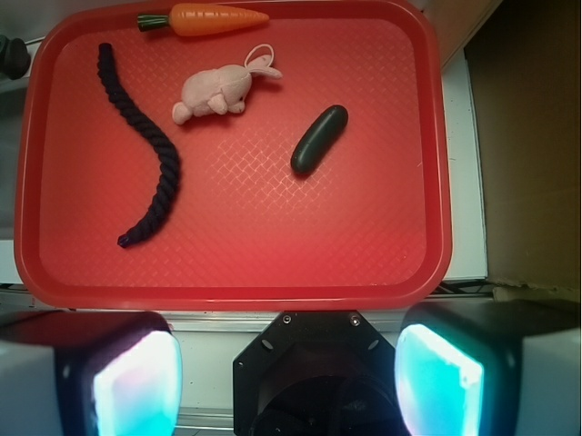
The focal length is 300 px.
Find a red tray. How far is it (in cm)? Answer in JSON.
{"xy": [237, 263], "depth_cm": 28.8}
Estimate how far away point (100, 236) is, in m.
0.293
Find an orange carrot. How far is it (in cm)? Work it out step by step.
Position in the image: (214, 18)
Opposite edges: (137, 20), (267, 20)
Apparent span = 267 - 137 = 130 px
Actual span: about 13.4 cm
Depth = focal length * actual span / apparent span = 300 * 13.4 / 130 = 30.9 cm
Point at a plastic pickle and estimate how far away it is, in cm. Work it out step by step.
Position in the image: (318, 138)
Opposite edges: (294, 172), (343, 107)
Apparent span = sqrt((343 - 294)^2 + (172 - 107)^2) = 81 px
Actual span: about 7.6 cm
Depth = focal length * actual span / apparent span = 300 * 7.6 / 81 = 28.1 cm
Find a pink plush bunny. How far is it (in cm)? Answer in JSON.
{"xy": [219, 89], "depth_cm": 26.5}
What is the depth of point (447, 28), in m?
0.262
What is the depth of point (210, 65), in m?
0.303
